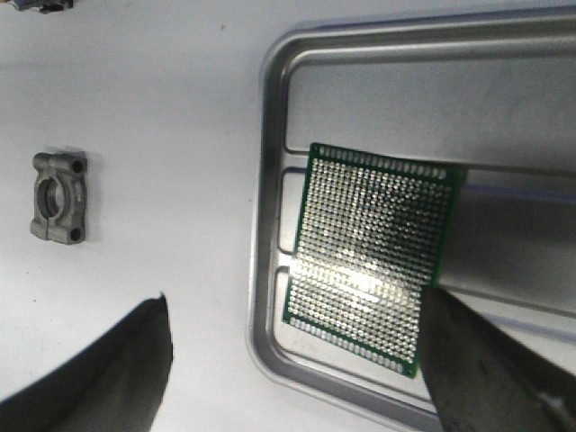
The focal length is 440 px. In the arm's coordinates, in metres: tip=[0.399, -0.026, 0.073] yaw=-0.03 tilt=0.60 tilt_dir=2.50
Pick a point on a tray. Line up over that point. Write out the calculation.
Tray: at (472, 92)
Spot straight below the gripper: (376, 282)
Gap right in the picture ≈ 0.036 m
Gap up in the picture ≈ 0.068 m
Picture right, in the arm's axes = (cos(yaw), sin(yaw)) = (cos(-0.03), sin(-0.03)) = (1.000, -0.030)
Picture up, in the arm's axes = (-sin(yaw), cos(yaw)) = (0.030, 1.000)
Move = gap right · picture right + gap up · picture up = 0.036 · (1.000, -0.030) + 0.068 · (0.030, 1.000) = (0.038, 0.067) m
Target = tip + move = (0.399, -0.026) + (0.038, 0.067) = (0.437, 0.041) m
Length of the move = √(0.038² + 0.067²) = 0.077 m
Lined up already (within 0.02 m)? 0.077 ≥ 0.02, so no
